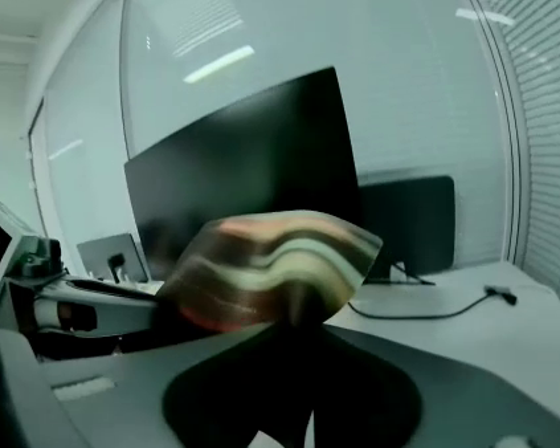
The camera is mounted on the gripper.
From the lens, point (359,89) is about 43.8 cm away.
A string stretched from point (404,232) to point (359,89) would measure 38.9 cm.
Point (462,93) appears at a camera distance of 34.0 cm.
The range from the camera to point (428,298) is 37.4 cm.
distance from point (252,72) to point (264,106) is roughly 28.2 cm
